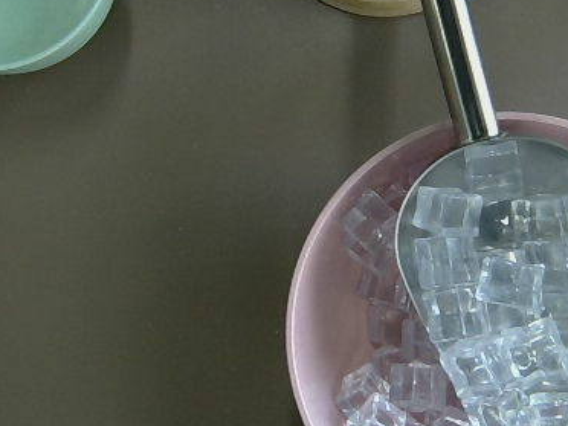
Could you figure out which of the spot at pixel (206, 280) and the spot at pixel (452, 409) is farther away? Use a full sentence.
Answer:
Measured from the camera, the farther of the spot at pixel (206, 280) and the spot at pixel (452, 409) is the spot at pixel (206, 280).
Which is closer: the spot at pixel (463, 69), the spot at pixel (66, 203)? Use a full sentence.
Answer:
Of the two, the spot at pixel (463, 69) and the spot at pixel (66, 203), the one nearest the camera is the spot at pixel (463, 69).
What's the distance from my viewpoint to the spot at pixel (530, 219) in cm? Use a full sentence.
Answer:
The photo places the spot at pixel (530, 219) at a depth of 32.1 cm.
